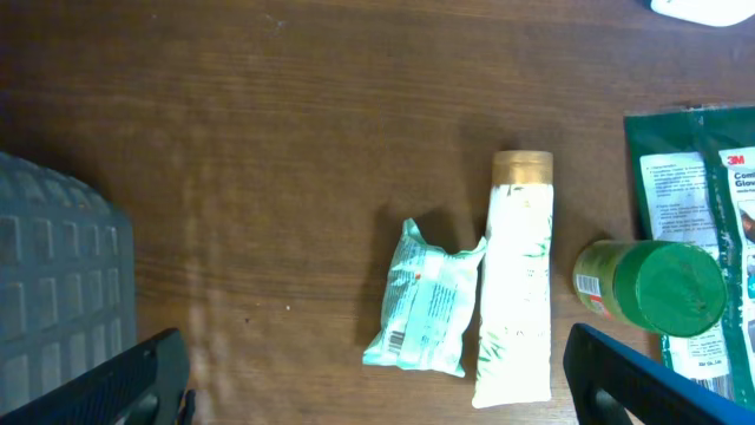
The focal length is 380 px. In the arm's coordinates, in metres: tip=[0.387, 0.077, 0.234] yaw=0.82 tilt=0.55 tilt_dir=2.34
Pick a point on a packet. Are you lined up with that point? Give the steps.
Packet: pixel (428, 301)
Spot straight below the gripper: (370, 277)
Error right in the picture ≈ 0.048 m
Error up in the picture ≈ -0.017 m
Picture right, in the arm's axes = (cos(yaw), sin(yaw)) = (cos(0.82), sin(0.82)) = (0.682, 0.731)
Picture up, in the arm's axes = (-sin(yaw), cos(yaw)) = (-0.731, 0.682)
Move = error right × picture right + error up × picture up = 0.048 × (0.682, 0.731) + (-0.017) × (-0.731, 0.682) = (0.045, 0.023) m
Goal = tip + move = (0.387, 0.077) + (0.045, 0.023) = (0.432, 0.100) m
Length of the move = √(0.045² + 0.023²) = 0.051 m
Lined up (within 0.02 m)? 0.051 ≥ 0.02, so no
